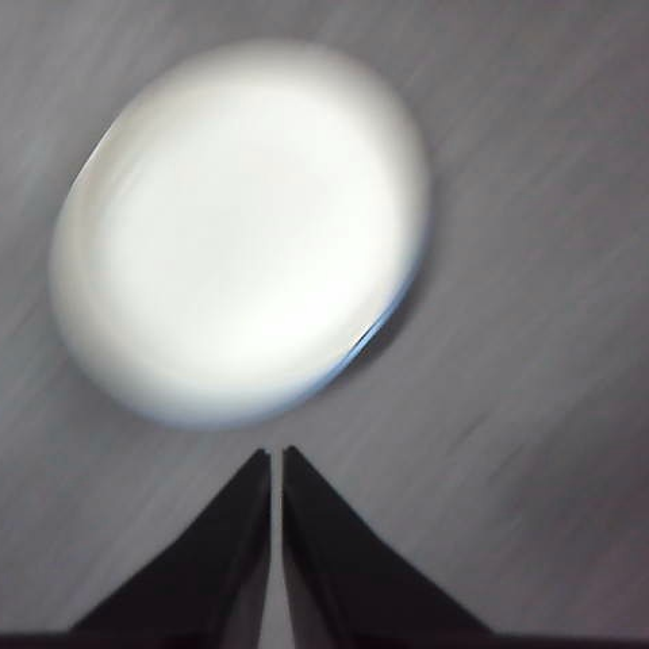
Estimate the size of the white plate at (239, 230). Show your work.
True size ≈ 27.8 cm
Edge pixels: (113, 393), (367, 70)
Apparent size = √((367 − 113)² + (393 − 70)²) = 411 px
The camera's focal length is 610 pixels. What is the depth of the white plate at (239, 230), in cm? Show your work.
Distance from the camera = focal length × true size ÷ apparent size = 610 × 27.8 ÷ 411 = 41.3 cm
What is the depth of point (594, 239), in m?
0.354
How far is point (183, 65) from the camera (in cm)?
45.0
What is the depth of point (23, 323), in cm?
39.3
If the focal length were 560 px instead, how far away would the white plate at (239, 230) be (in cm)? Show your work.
Distance from the camera = focal length × true size ÷ apparent size = 560 × 27.8 ÷ 411 = 37.9 cm
